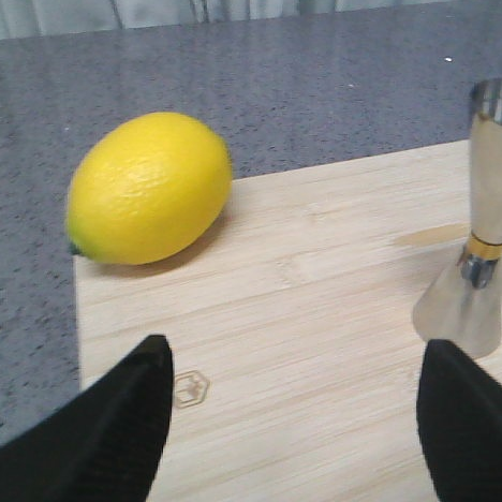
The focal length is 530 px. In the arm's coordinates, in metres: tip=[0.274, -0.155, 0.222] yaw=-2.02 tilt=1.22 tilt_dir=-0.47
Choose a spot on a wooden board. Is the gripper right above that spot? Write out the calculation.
Wooden board: at (284, 309)
Where the gripper would land: below the image
Gap right in the image ≈ 0.001 m
Gap up in the image ≈ 0.098 m
Image right, in the arm's axes = (cos(yaw), sin(yaw)) = (cos(-2.02), sin(-2.02)) = (-0.434, -0.901)
Image up, in the arm's axes = (-sin(yaw), cos(yaw)) = (0.901, -0.434)
Move = gap right · image right + gap up · image up = 0.001 · (-0.434, -0.901) + 0.098 · (0.901, -0.434) = (0.088, -0.043) m
Goal = tip + move = (0.274, -0.155) + (0.088, -0.043) = (0.362, -0.198) m
Length of the move = √(0.088² + (-0.043)²) = 0.098 m
Lined up (within 0.02 m)? 0.098 ≥ 0.02, so no
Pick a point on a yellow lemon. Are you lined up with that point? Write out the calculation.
Yellow lemon: at (151, 186)
Where the gripper would land: below the image
Gap right in the image ≈ -0.062 m
Gap up in the image ≈ 0.124 m
Image right, in the arm's axes = (cos(yaw), sin(yaw)) = (cos(-2.02), sin(-2.02)) = (-0.434, -0.901)
Image up, in the arm's axes = (-sin(yaw), cos(yaw)) = (0.901, -0.434)
Move = gap right · image right + gap up · image up = -0.062 · (-0.434, -0.901) + 0.124 · (0.901, -0.434) = (0.139, 0.002) m
Goal = tip + move = (0.274, -0.155) + (0.139, 0.002) = (0.413, -0.153) m
Length of the move = √(0.139² + 0.002²) = 0.139 m
Lined up (within 0.02 m)? 0.139 ≥ 0.02, so no
